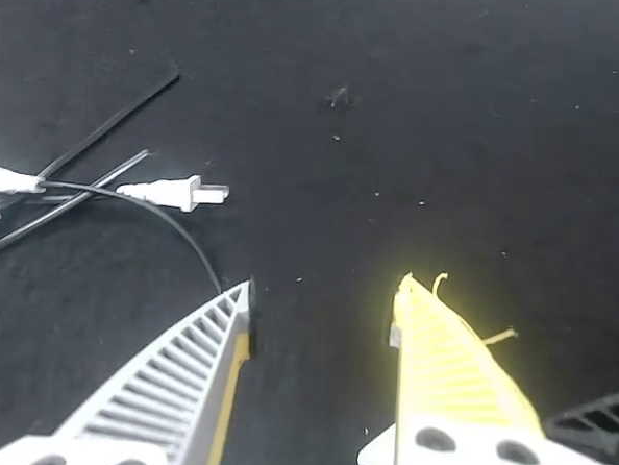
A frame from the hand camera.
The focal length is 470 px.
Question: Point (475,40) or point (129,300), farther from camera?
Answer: point (475,40)

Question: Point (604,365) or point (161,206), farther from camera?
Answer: point (161,206)

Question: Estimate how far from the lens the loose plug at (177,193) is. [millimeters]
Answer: about 227 mm

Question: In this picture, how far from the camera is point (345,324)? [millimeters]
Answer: about 209 mm

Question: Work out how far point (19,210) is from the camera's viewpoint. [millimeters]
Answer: about 237 mm

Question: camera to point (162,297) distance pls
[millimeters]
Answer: about 214 mm

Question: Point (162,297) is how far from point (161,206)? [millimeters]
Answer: about 50 mm

